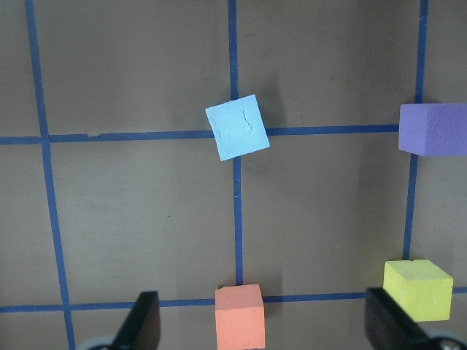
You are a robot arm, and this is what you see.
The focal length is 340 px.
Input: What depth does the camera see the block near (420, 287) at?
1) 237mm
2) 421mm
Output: 2) 421mm
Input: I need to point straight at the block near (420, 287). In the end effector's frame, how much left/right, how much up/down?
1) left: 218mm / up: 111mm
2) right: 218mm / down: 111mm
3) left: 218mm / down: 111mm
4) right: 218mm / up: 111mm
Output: 2) right: 218mm / down: 111mm
